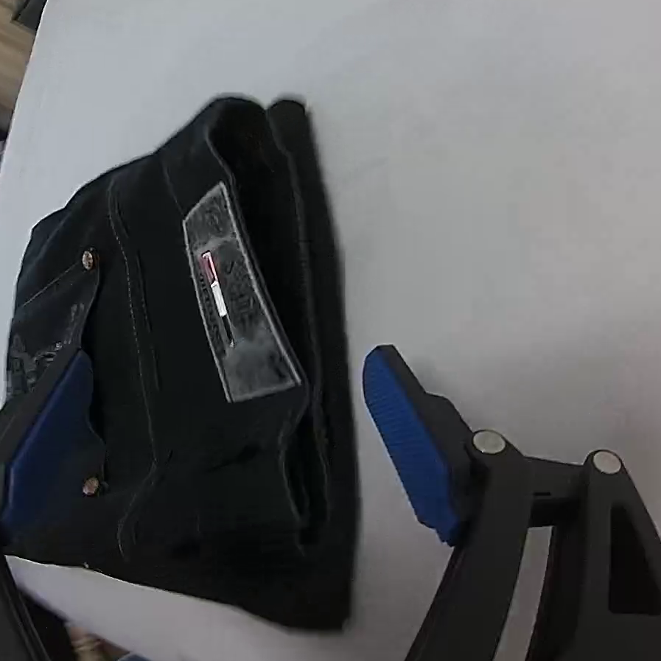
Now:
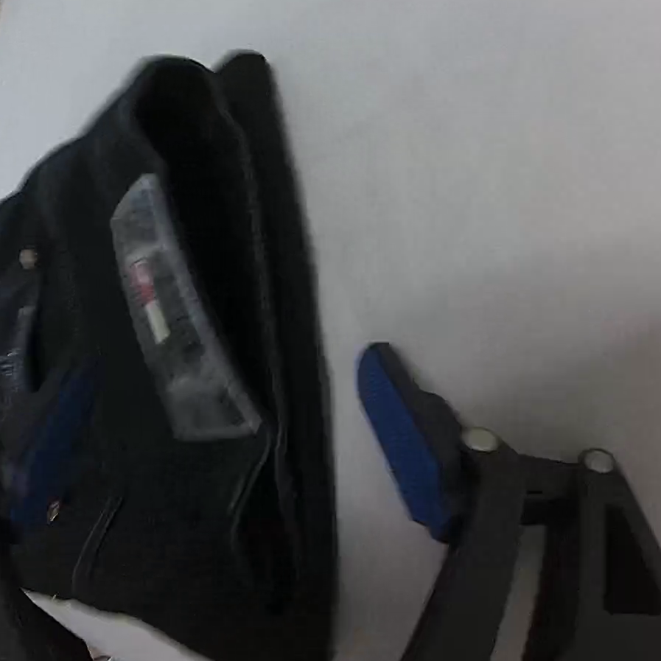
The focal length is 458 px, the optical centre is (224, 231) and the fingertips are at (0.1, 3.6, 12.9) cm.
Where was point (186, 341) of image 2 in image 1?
[243, 315]
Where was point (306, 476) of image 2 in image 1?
[335, 432]
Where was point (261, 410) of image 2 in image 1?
[303, 370]
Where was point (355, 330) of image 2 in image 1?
[375, 327]
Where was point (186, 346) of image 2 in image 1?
[242, 319]
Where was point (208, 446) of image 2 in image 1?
[255, 402]
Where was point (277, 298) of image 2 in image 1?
[314, 283]
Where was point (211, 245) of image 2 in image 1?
[263, 244]
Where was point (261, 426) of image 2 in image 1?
[303, 380]
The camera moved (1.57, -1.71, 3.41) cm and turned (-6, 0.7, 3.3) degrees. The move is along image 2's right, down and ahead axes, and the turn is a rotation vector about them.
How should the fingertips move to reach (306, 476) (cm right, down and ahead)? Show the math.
Match in image 1: (335, 432)
Lens distortion: significant, but it mostly cancels in the depth
Without the rotation = (335, 432) rotated by (6, -0.7, -3.3) degrees = (335, 370)
Shift in y = 370 − 476 = -106 px
Pixels from centre = 370 − 231 = 139 px
Depth = (focal length × move down − pixels from centre × move ahead) / shift = (458 × (-1.71) − 139 × 3.41) / (-106) = (-783.18 − 473.99) / (-106) = -1257.17 / (-106) = 11.9 cm
Right of the camera ≈ 2.4 cm
Down from the camera ≈ 7.2 cm
Offset = (right, down, depth) − fingertips = (2.4, 7.2, 11.9) − (0.1, 3.6, 12.9) = (2.3, 3.6, -1.0) cm
Would the fingertips close on that exact spot? no
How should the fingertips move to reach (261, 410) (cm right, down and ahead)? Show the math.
Match in image 1: (303, 370)
Lens distortion: small
Without the rotation = (303, 370) rotated by (6, -0.7, -3.3) degrees = (302, 314)
Shift in y = 314 − 410 = -96 px
Pixels from centre = 314 − 231 = 83 px
Depth = (focal length × move down − pixels from centre × move ahead) / shift = (458 × (-1.71) − 83 × 3.41) / (-96) = (-783.18 − 283.03) / (-96) = -1066.21 / (-96) = 11.1 cm
Right of the camera ≈ 1.0 cm
Down from the camera ≈ 4.6 cm
Offset = (right, down, depth) − fingertips = (1.0, 4.6, 11.1) − (0.1, 3.6, 12.9) = (0.9, 1.0, -1.8) cm
Would the fingertips close on that exact spot? yes
